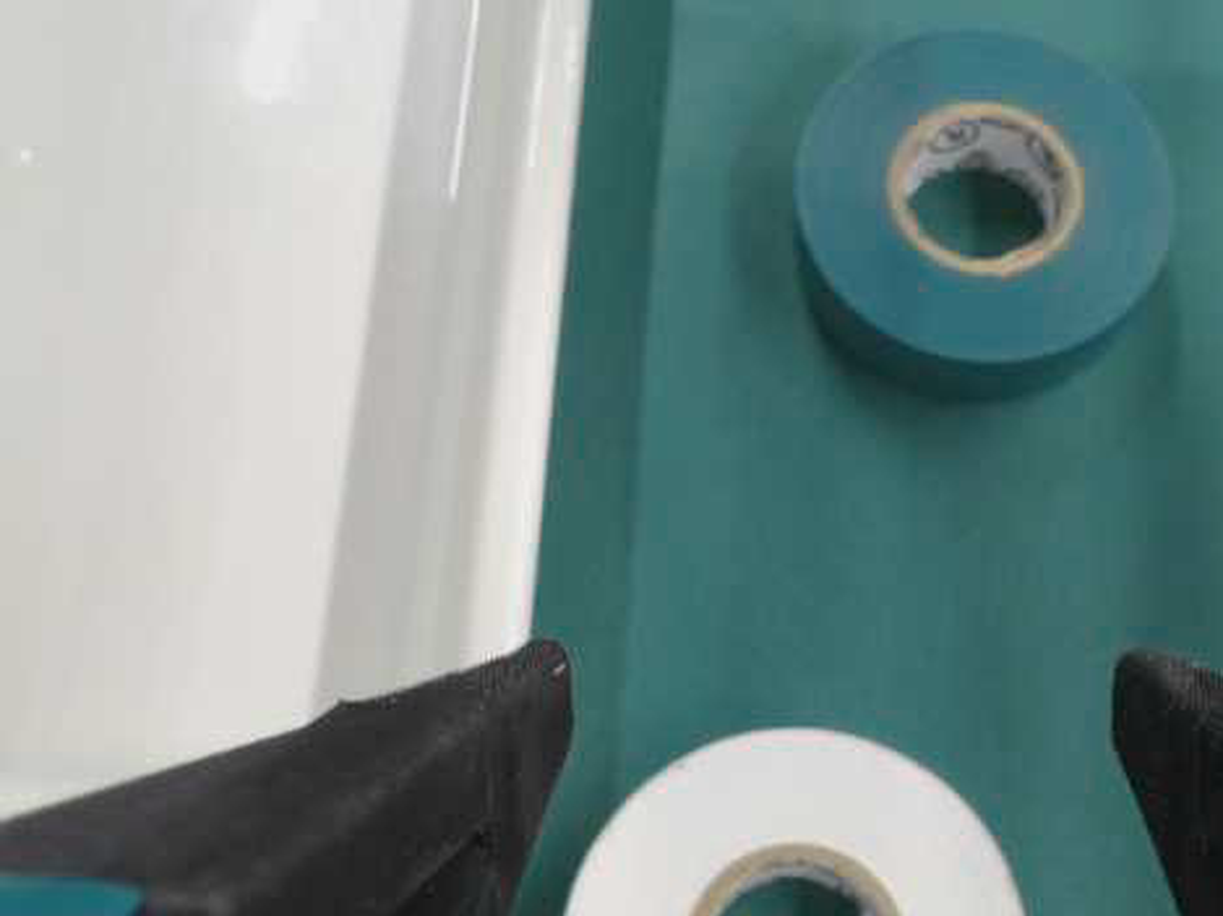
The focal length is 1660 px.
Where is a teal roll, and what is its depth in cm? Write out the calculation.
Location: (953, 324)
Opposite edges: (796, 212), (1172, 212)
Size in the image = 1172 - 796 = 376 px
Real size ~ 7.1 cm
Depth = focal length * real size / size in the image = 1660 * 7.1 / 376 = 31.3 cm
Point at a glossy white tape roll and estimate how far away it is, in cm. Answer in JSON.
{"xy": [762, 807], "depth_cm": 27.4}
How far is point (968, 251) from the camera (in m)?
0.330
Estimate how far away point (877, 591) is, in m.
0.307
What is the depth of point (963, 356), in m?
0.304
